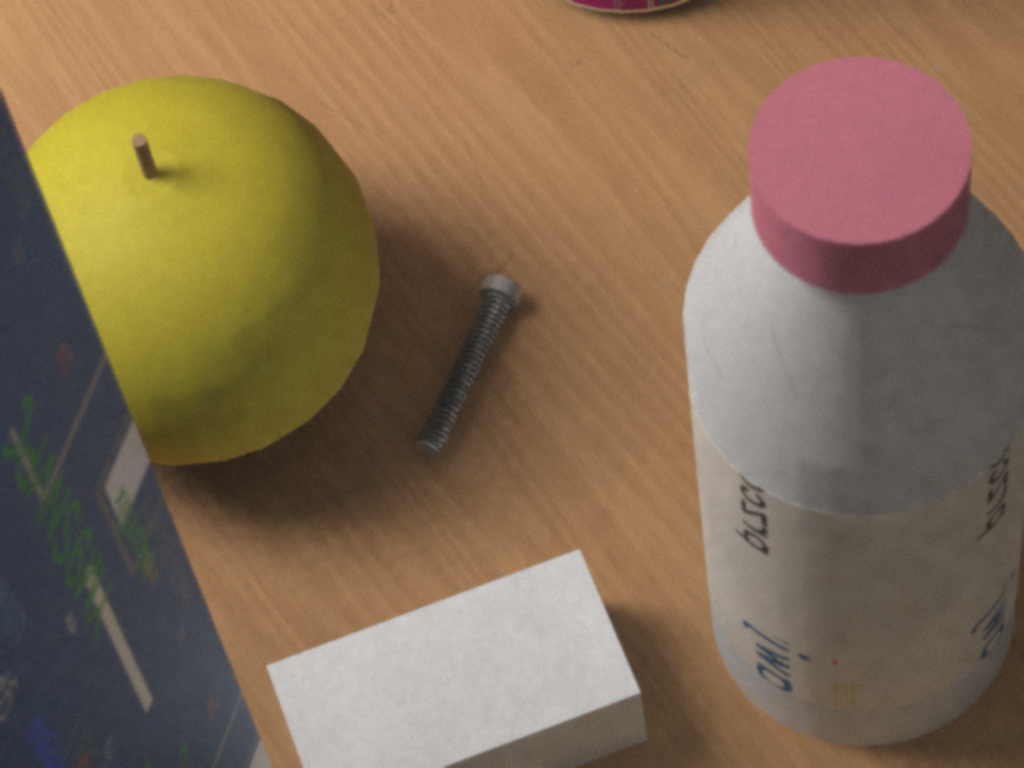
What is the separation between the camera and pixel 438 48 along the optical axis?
64.1 cm

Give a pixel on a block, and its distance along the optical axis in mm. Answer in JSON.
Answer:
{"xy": [471, 682], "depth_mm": 555}

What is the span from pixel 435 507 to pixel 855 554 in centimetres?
11.3

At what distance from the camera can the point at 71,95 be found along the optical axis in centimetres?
64.4

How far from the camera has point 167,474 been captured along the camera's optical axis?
60.1cm

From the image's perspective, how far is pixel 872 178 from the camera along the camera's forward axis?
0.450 metres

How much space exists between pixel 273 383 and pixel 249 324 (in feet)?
0.043

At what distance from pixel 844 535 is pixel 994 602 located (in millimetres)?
52

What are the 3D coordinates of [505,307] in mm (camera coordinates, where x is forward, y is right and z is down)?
(606, -1, -14)

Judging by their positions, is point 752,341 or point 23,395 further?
point 752,341

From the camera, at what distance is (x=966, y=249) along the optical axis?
18.35 inches

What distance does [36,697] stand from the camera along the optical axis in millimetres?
425

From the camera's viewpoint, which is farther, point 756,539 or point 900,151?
point 756,539

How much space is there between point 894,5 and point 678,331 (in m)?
0.081

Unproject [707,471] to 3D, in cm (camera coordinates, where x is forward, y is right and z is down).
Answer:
(51.1, 3.0, 1.3)

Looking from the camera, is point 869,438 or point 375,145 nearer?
point 869,438

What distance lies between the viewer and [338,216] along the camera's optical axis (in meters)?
0.568

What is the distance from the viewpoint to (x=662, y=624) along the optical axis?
0.578 meters
